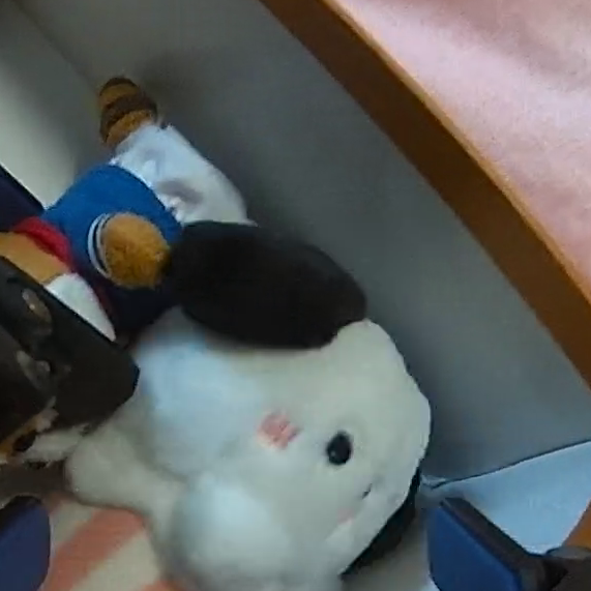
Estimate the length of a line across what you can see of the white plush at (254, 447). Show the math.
Real size ~ 5.9 cm
Edge pixels: (175, 581), (313, 349)
Size in pixels = sqrt((313 - 175)**2 + (581 - 349)**2) = 270 px
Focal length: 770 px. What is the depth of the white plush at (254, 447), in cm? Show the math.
Depth = focal length * real size / size in pixels = 770 * 5.9 / 270 = 16.8 cm
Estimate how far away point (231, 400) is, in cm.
16.3
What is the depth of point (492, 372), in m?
0.182
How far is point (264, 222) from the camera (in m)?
0.220
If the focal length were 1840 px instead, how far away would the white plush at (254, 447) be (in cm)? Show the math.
Depth = focal length * real size / size in pixels = 1840 * 5.9 / 270 = 40.2 cm
